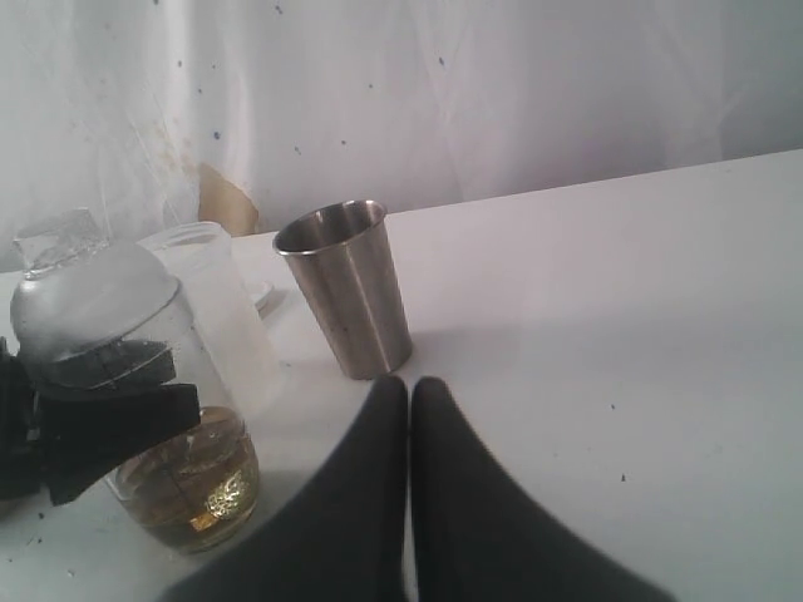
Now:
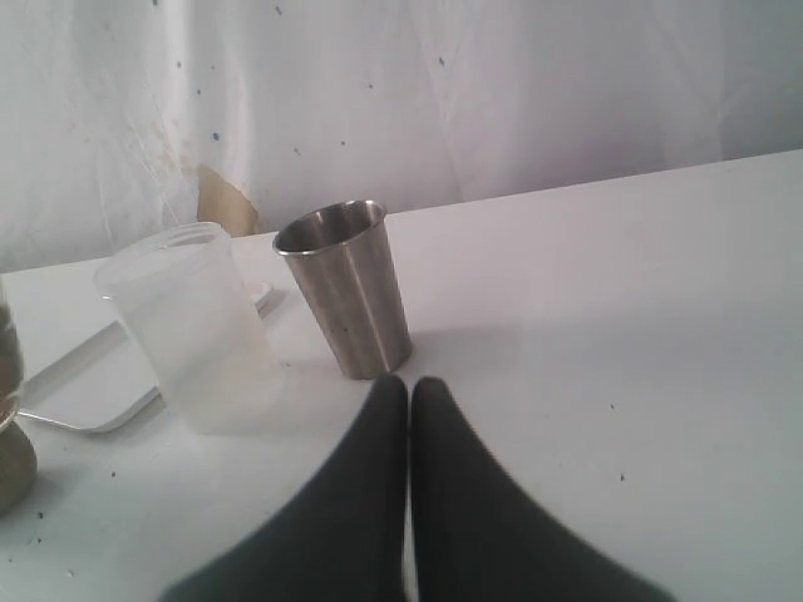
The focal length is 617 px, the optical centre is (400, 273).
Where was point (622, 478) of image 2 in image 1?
[623, 478]
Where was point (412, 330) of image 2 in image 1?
[412, 330]
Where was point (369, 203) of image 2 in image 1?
[369, 203]
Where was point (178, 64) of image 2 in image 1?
[179, 63]
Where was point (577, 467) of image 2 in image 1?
[576, 467]
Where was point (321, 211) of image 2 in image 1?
[322, 211]
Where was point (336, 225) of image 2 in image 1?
[336, 224]
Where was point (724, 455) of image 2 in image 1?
[723, 456]
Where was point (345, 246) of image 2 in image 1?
[345, 246]
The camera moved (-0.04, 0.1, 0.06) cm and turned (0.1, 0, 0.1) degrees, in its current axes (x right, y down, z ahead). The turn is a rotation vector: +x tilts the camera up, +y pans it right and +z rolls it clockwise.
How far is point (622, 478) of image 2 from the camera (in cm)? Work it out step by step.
Same point in image 1: (623, 478)
Lens distortion: small
Corrected for the turn = (623, 478) rotated by (-0.1, 0, -0.1) degrees = (623, 479)
Parallax in x = 623 - 622 = 1 px, too small to triangulate
Depth ≈ 33.3 cm
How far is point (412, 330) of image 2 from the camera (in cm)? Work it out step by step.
Same point in image 1: (412, 330)
Lens distortion: small
Corrected for the turn = (412, 330) rotated by (-0.1, 0, -0.1) degrees = (412, 331)
Parallax in y = 331 - 330 = 1 px, too small to triangulate
Depth ≈ 53.0 cm
